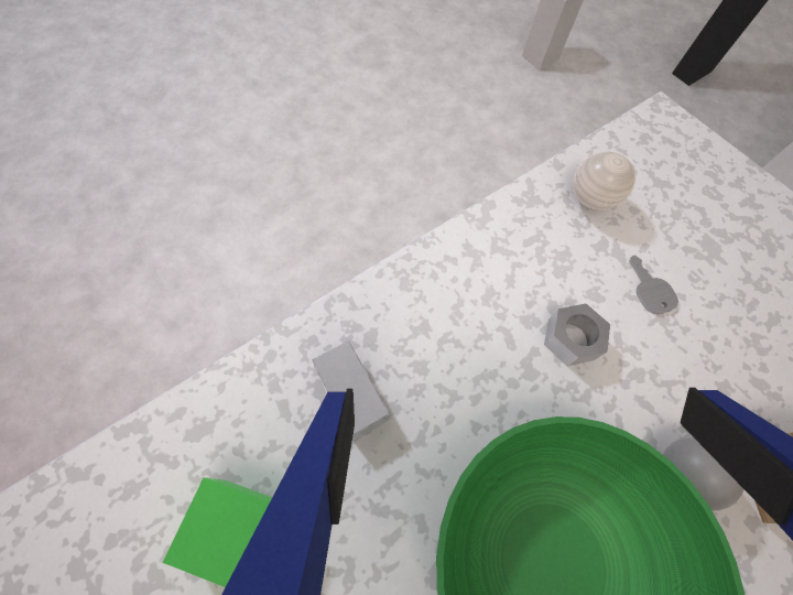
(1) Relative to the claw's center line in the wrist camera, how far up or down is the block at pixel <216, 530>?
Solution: Move 98mm down.
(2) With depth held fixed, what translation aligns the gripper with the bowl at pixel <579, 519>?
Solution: Just 65mm right and 125mm down.
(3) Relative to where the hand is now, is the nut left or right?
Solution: My answer: right.
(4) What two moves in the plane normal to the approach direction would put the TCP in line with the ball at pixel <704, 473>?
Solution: Shift 119mm right and 90mm down.
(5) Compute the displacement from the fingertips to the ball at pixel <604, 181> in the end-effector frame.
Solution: I'd say 105mm right, 37mm up and 204mm forward.
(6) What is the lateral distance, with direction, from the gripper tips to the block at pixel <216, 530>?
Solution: 111mm left, more or less.
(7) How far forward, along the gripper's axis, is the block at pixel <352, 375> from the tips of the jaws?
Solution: Approx. 115mm.
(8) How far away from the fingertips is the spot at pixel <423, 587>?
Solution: Close to 158mm.
